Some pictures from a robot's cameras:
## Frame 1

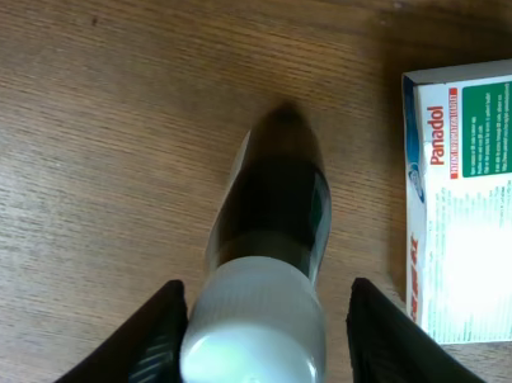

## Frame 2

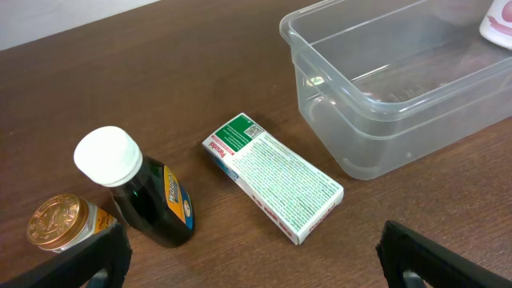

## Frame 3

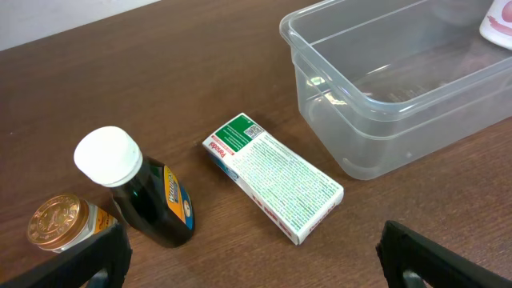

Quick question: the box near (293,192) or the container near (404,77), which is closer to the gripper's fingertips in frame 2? box
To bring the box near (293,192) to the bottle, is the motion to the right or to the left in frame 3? left
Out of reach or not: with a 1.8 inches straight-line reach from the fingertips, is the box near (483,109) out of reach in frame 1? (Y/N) Y
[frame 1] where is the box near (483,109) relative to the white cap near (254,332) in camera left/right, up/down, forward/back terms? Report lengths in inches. 3.0 to the right, 1.9 up, 2.6 forward
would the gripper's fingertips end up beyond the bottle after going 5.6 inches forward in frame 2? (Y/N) Y
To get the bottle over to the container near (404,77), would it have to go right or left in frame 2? right
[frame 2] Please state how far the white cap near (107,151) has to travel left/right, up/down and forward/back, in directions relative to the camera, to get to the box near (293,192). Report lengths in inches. 4.2 to the right, 1.3 down, 2.4 forward
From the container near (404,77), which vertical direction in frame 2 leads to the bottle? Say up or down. down
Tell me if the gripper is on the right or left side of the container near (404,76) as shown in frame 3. left
